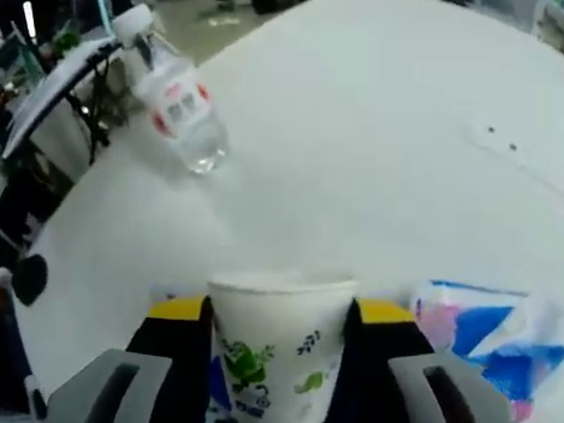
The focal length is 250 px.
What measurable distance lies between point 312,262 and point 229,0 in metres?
4.439

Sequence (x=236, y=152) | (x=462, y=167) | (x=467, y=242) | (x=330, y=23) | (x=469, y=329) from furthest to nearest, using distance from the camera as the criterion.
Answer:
(x=330, y=23)
(x=236, y=152)
(x=462, y=167)
(x=467, y=242)
(x=469, y=329)

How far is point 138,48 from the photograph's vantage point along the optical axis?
0.461 feet

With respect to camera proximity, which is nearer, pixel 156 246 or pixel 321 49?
pixel 156 246

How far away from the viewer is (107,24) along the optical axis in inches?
8.67

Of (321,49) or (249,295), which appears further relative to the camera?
(321,49)

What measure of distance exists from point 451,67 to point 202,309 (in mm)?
418

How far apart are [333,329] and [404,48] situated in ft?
1.369

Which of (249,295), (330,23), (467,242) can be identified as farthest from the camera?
(330,23)

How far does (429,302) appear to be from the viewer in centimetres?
13.0

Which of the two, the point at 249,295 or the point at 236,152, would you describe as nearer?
the point at 249,295

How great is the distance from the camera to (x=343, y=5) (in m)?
0.460

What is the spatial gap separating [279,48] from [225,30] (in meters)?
2.877

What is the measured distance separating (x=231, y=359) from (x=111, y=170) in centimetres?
33.4

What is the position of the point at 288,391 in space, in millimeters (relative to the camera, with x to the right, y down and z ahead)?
(3, 78, 90)

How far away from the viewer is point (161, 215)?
24.5 centimetres

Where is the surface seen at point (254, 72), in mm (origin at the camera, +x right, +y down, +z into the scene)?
(-42, -210, 346)

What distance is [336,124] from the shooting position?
256mm

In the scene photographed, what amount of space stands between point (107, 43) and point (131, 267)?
0.300m

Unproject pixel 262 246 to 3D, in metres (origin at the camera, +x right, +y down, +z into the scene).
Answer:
(-0.015, 0.029, 0.207)

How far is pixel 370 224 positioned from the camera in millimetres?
196

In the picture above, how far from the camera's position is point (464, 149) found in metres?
0.207

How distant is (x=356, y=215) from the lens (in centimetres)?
20.2
